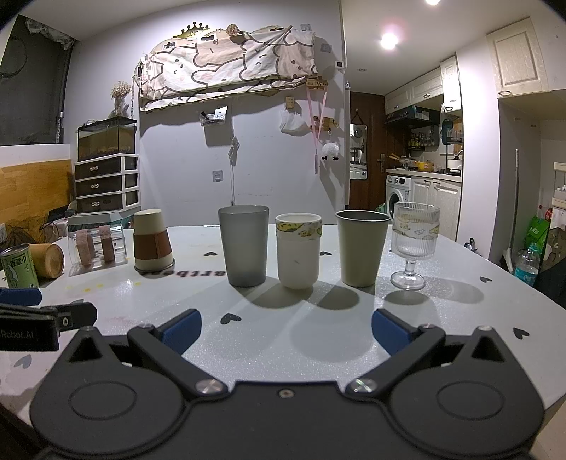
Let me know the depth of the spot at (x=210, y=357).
About 22.6 cm
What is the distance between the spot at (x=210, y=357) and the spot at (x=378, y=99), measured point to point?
About 361.6 cm
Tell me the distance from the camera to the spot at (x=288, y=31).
About 102.2 cm
